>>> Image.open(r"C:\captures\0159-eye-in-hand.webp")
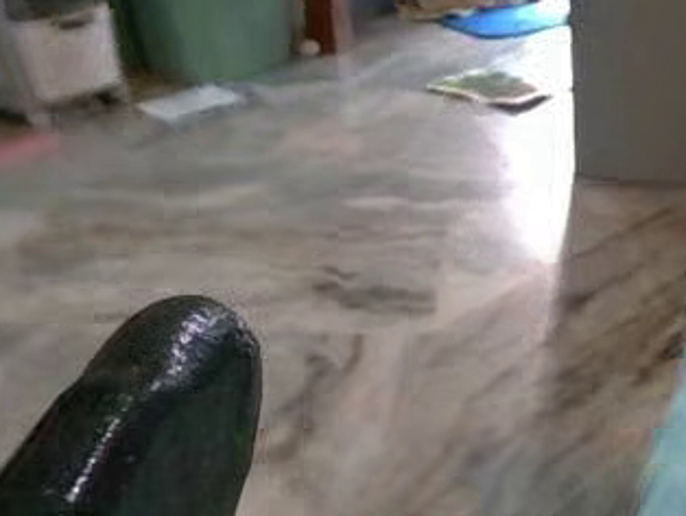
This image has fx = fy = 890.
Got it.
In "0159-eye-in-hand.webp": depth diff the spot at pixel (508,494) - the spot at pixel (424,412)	-127 millimeters
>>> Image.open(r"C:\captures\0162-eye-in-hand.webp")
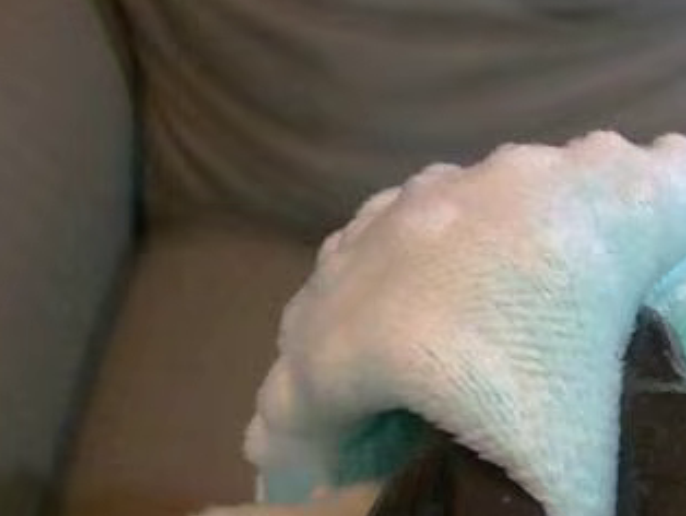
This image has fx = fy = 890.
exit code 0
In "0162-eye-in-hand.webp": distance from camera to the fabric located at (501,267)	75 millimeters
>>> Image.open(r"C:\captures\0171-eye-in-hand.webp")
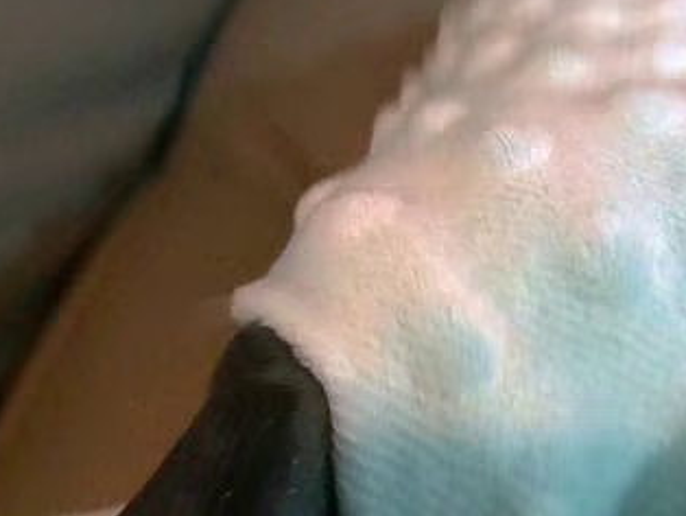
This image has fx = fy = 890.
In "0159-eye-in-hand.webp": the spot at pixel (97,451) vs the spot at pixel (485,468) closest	the spot at pixel (97,451)
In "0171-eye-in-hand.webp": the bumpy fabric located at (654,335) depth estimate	83 millimeters
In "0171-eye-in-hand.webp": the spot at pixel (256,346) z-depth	86 millimeters
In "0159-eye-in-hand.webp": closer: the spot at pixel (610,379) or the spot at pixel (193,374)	the spot at pixel (193,374)
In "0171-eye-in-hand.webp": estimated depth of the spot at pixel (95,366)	234 millimeters
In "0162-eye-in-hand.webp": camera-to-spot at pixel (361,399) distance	78 millimeters
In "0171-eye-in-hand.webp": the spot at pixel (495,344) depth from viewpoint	81 millimeters
